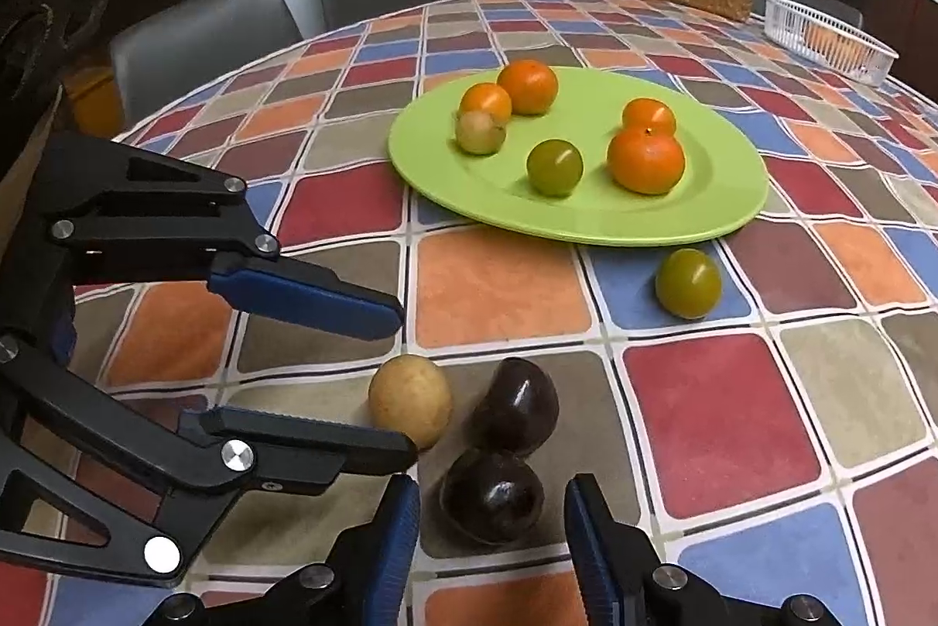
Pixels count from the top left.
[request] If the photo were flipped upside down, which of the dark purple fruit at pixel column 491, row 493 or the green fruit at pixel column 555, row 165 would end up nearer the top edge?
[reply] the dark purple fruit
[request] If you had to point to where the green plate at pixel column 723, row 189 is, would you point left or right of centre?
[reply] right
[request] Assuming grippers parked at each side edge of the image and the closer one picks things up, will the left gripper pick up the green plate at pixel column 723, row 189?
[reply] no
